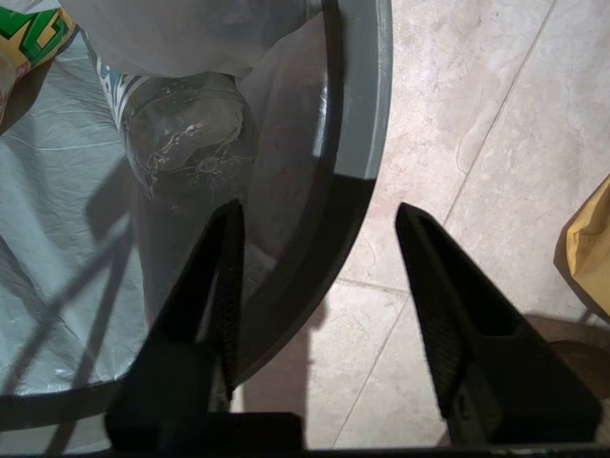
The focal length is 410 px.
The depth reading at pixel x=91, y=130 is 20.2 cm.
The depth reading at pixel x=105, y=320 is 15.8 cm.
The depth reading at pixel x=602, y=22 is 40.1 cm.
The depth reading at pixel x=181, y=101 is 14.8 cm.
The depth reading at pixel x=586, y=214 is 49.3 cm.
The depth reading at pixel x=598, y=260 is 47.5 cm.
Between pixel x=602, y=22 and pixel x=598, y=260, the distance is 25.2 cm.
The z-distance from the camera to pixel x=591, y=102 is 43.8 cm.
